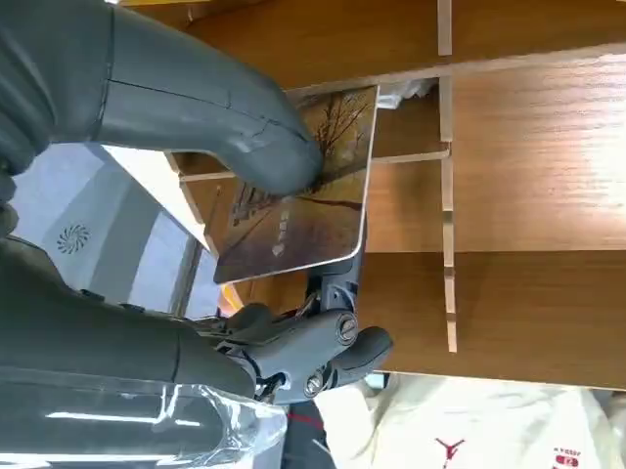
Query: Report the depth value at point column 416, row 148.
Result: around 5.2 in
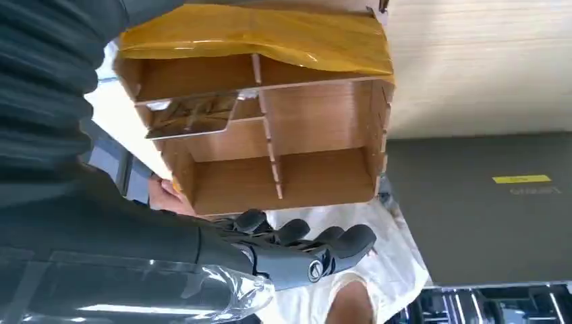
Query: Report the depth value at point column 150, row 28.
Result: around 8.0 in
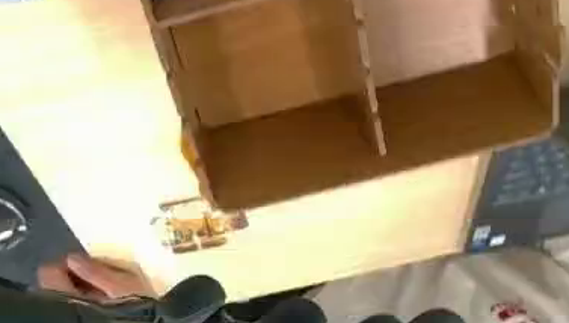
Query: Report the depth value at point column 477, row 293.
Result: around 29.2 in
